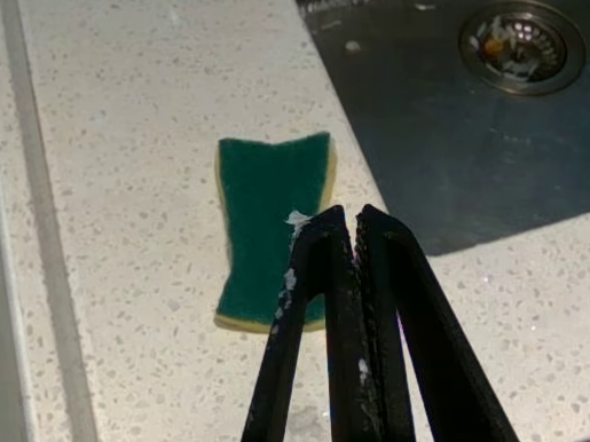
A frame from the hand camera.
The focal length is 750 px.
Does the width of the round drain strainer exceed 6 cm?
yes

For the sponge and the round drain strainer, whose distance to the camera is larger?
The round drain strainer is more distant.

